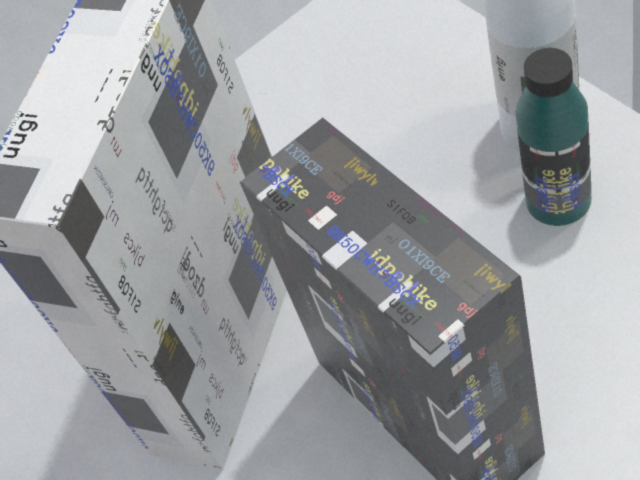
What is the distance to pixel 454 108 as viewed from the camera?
0.920 m

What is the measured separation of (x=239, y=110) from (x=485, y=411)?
0.242 m

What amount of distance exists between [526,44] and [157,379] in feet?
1.074

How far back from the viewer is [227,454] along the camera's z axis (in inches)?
31.06

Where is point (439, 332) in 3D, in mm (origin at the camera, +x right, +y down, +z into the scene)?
(57, 44, 568)

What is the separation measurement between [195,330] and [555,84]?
10.54 inches

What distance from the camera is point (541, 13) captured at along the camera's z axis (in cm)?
76.3

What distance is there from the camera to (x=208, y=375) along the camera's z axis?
29.27 inches

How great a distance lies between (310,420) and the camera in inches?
31.21

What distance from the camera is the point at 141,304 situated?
647 millimetres

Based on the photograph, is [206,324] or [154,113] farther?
[206,324]

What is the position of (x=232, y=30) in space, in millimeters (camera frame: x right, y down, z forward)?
(-170, -407, 2296)

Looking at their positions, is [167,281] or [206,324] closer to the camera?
[167,281]

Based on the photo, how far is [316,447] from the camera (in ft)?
2.561

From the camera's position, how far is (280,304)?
84.7 centimetres

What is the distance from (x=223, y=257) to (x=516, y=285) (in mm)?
227

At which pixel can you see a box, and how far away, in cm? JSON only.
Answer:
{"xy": [402, 307], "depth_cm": 58.0}

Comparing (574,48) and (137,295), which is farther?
(574,48)
